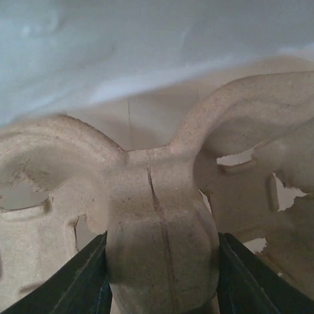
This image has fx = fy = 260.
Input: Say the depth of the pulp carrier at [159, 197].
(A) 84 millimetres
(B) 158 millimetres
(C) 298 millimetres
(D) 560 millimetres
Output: A
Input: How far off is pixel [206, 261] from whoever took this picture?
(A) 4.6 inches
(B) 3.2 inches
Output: B
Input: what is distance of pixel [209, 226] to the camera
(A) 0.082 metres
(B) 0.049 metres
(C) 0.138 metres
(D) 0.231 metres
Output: A
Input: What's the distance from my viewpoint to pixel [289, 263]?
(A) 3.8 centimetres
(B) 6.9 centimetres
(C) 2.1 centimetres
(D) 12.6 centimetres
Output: D
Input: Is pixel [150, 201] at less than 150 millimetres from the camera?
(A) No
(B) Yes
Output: B
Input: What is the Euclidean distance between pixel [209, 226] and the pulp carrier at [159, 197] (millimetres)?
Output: 19 millimetres.
